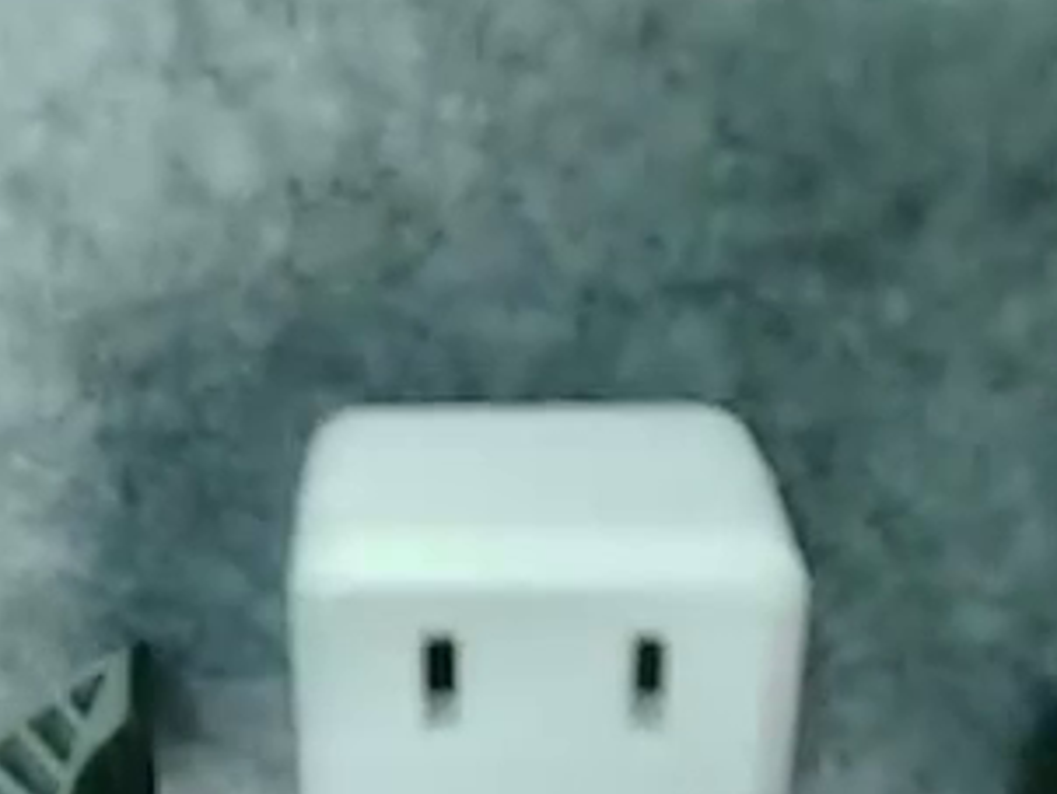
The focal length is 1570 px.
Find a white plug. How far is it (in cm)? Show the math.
Pixel: (544, 596)
Endpoints: (302, 785), (785, 785)
Size in the image = 785 − 302 = 483 px
Real size ≈ 3.0 cm
Distance = focal length × real size / size in the image = 1570 × 3.0 / 483 = 9.8 cm
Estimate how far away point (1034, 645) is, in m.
0.11
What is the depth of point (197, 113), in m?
0.11
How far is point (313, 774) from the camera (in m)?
0.10
